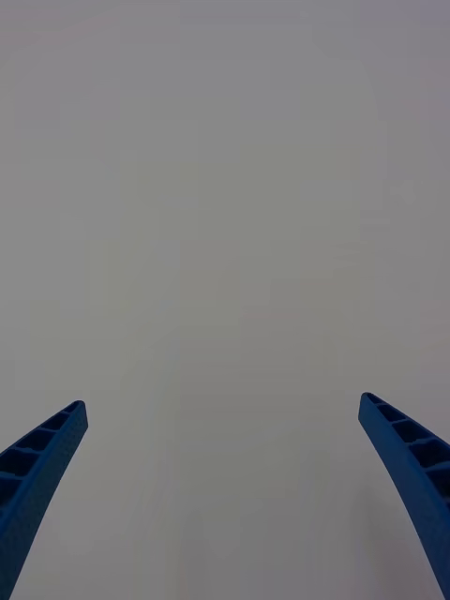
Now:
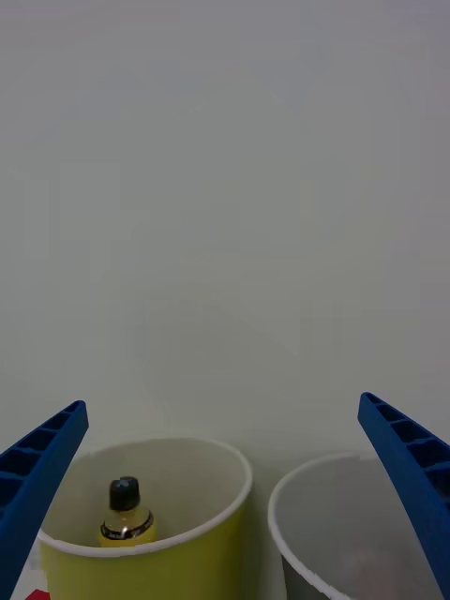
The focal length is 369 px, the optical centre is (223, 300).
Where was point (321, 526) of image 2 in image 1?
out of view
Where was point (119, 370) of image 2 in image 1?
[143, 508]
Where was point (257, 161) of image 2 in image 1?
out of view
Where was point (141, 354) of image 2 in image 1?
[188, 485]
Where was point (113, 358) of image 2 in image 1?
[132, 483]
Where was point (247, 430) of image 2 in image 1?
out of view
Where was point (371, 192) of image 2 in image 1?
out of view
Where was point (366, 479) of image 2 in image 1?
out of view
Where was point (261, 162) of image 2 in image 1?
out of view
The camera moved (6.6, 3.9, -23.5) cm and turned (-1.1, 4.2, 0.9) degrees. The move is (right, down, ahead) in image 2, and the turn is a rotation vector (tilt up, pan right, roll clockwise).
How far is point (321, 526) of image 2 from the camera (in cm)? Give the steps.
In image 1: out of view, so can't triangulate
Estimated depth ≈ 33.3 cm
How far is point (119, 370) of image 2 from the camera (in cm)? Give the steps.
In image 1: (143, 508)
Lens distortion: small
Without the rotation = (143, 508) rotated by (1.1, -4.2, -0.9) degrees = (118, 504)
Shift in y = 504 - 370 = 134 px
Pixels from centre = 504 - 300 = 204 px
Depth = (focal length × move down - pixels from centre × move ahead) / shift = (369 × 3.9 - 204 × (-23.5)) / 134 = (1439.1 - (-4794)) / 134 = 6233.1 / 134 = 46.5 cm
